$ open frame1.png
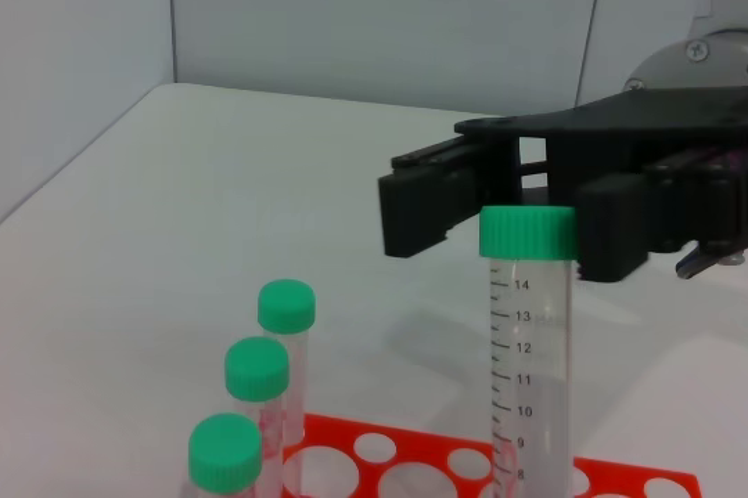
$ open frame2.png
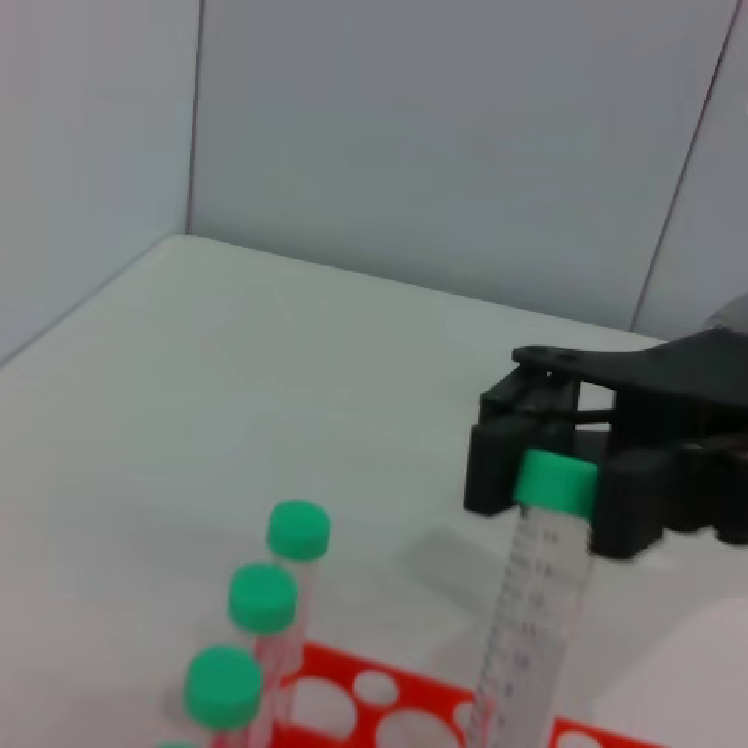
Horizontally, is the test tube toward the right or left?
left
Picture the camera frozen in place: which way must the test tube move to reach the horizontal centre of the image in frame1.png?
right
